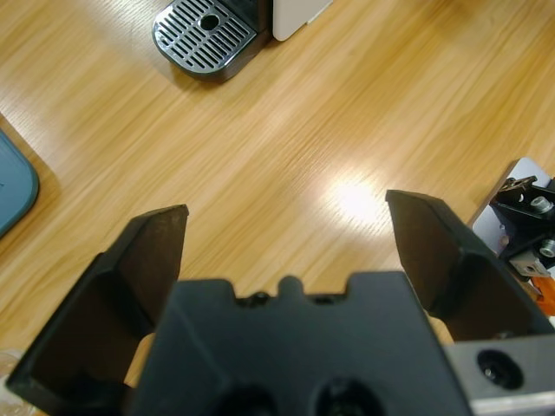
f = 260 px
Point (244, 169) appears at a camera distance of 0.26m.
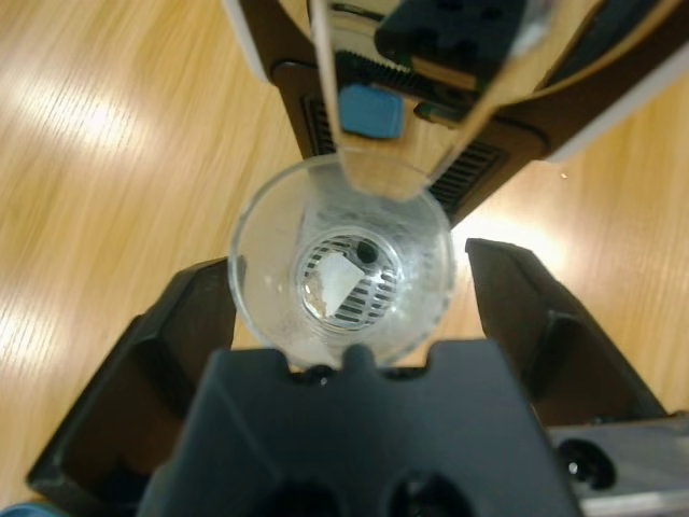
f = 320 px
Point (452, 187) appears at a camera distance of 0.13m.
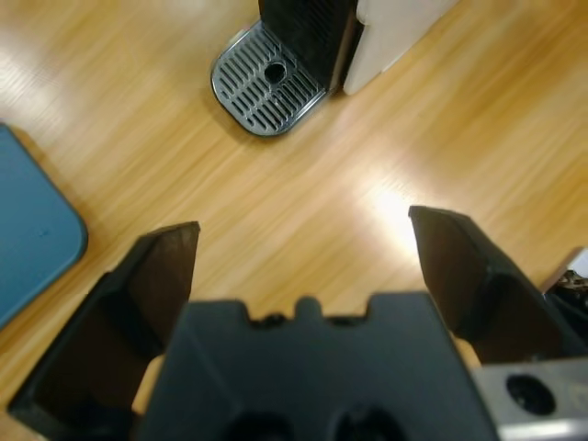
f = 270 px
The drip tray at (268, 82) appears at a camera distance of 0.24m.
